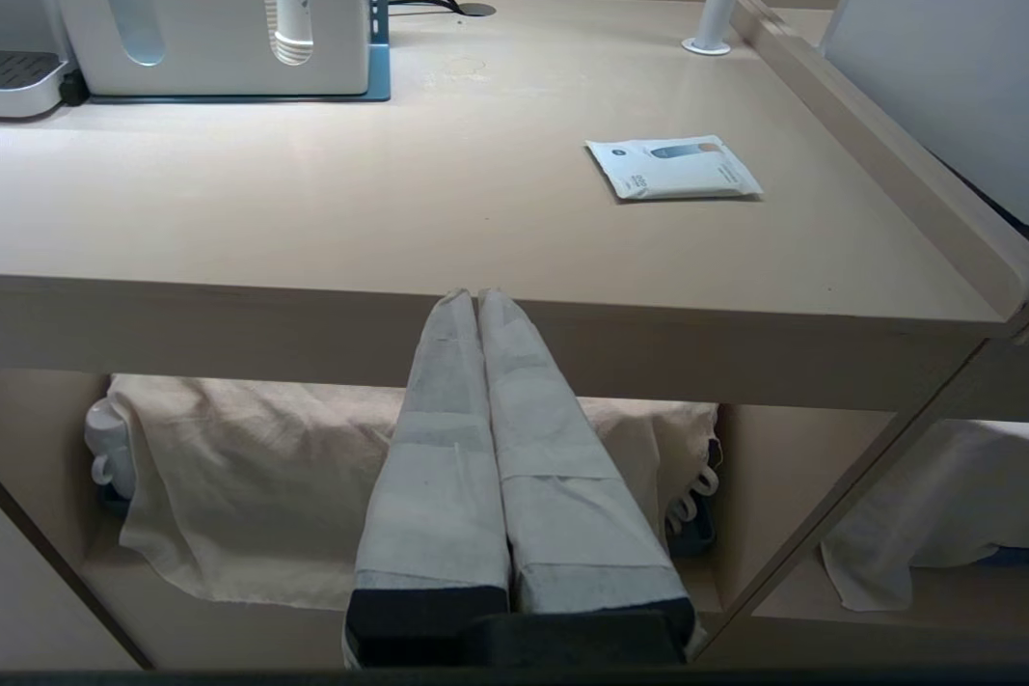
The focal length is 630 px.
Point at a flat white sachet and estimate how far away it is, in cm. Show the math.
Location: (672, 167)
Edge pixels: (601, 169), (745, 166)
Size in pixels = √((745 − 601)² + (169 − 166)²) = 144 px
True size ≈ 12.3 cm
Distance from the camera = focal length × true size ÷ size in pixels = 630 × 12.3 ÷ 144 = 53.8 cm
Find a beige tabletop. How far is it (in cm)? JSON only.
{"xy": [286, 213], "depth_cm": 48.1}
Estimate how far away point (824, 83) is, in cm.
62.1
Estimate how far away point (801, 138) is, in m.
0.586
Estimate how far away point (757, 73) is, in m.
0.703
